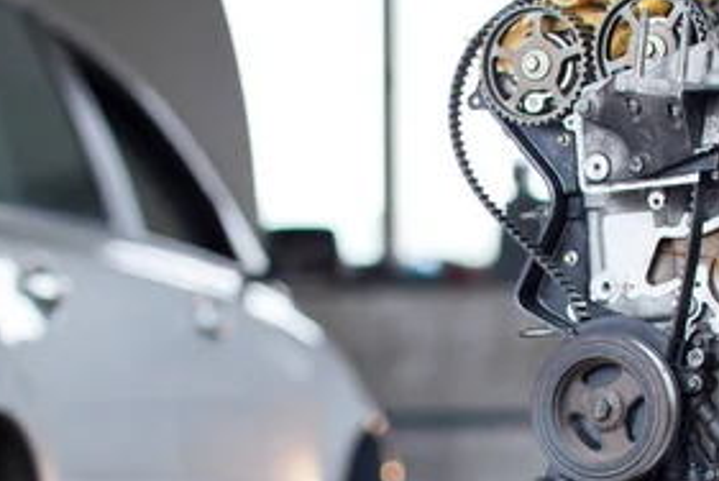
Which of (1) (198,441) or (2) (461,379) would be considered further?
(2) (461,379)

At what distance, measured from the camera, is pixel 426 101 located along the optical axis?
945 cm

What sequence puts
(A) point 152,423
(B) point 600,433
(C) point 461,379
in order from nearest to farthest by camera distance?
(B) point 600,433
(A) point 152,423
(C) point 461,379

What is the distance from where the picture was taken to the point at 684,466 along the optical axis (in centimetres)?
248

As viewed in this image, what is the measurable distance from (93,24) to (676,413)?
157 inches

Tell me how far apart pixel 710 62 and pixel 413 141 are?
22.7ft

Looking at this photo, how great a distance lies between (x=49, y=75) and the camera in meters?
4.94

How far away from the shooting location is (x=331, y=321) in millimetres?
9439

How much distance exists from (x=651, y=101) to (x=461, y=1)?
6.92m

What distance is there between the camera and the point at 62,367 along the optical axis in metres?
4.38

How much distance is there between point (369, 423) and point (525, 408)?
3206 mm

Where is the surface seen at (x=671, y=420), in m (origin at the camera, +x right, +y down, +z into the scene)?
(0.33, 0.19, 2.43)

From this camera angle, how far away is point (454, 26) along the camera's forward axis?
9.46 meters

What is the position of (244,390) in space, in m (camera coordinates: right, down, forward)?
(-0.26, 0.34, 5.24)

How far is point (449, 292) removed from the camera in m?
9.30

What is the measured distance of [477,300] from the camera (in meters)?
9.26

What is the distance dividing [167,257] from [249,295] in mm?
460

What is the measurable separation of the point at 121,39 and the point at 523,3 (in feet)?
11.3

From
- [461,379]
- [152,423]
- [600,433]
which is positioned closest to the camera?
[600,433]

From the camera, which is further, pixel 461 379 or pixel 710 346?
pixel 461 379

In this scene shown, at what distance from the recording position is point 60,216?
15.4ft

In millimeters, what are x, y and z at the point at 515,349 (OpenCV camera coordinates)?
(611, 426, 9125)

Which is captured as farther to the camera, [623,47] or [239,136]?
[239,136]
